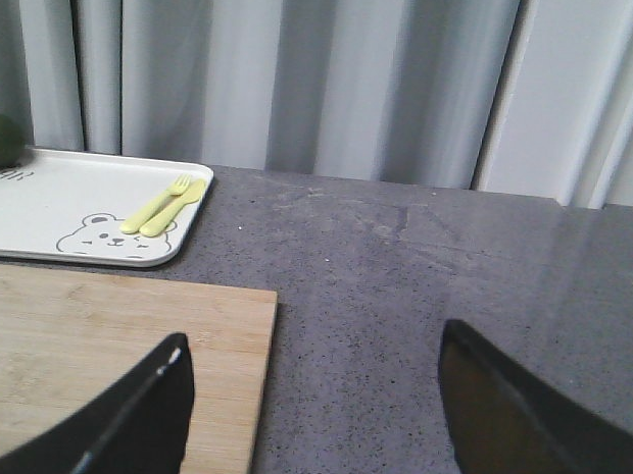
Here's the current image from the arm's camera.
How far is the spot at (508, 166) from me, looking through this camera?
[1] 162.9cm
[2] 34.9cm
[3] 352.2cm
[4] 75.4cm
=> [4]
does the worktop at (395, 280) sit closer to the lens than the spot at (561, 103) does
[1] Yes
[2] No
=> [1]
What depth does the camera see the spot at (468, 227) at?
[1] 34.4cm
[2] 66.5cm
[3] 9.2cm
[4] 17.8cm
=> [2]
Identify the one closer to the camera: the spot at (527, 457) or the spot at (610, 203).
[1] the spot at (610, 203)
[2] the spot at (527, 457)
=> [2]
